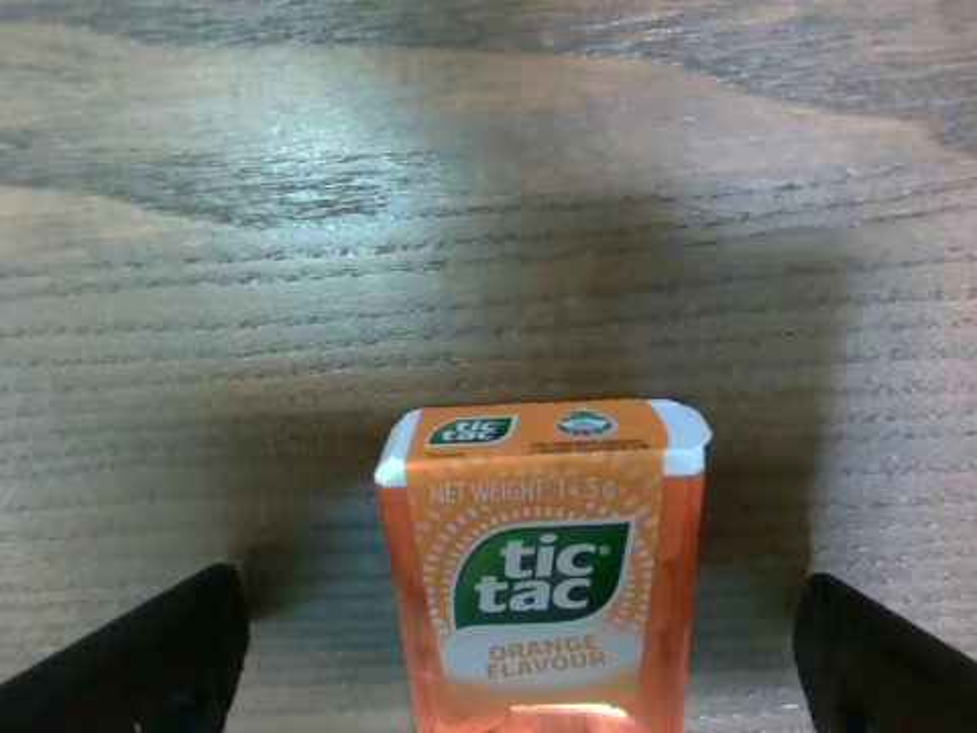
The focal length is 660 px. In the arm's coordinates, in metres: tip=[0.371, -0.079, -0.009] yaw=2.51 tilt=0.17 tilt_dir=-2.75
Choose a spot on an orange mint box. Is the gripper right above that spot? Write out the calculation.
Orange mint box: pixel (544, 560)
Spot straight below the gripper: (508, 612)
Offset right in the image ≈ 0.004 m
Offset up in the image ≈ 0.017 m
Image right, in the arm's axes = (cos(yaw), sin(yaw)) = (cos(2.51), sin(2.51)) = (-0.807, 0.590)
Image up, in the arm's axes = (-sin(yaw), cos(yaw)) = (-0.590, -0.807)
Move = offset right * image right + offset up * image up = 0.004 * (-0.807, 0.590) + 0.017 * (-0.590, -0.807) = (-0.013, -0.011) m
Target = tip + move = (0.371, -0.079) + (-0.013, -0.011) = (0.358, -0.090) m
Distance to move = sqrt((-0.013)^2 + (-0.011)^2) = 0.017 m
Lined up (within 0.02 m)? 0.017 < 0.02, so yes
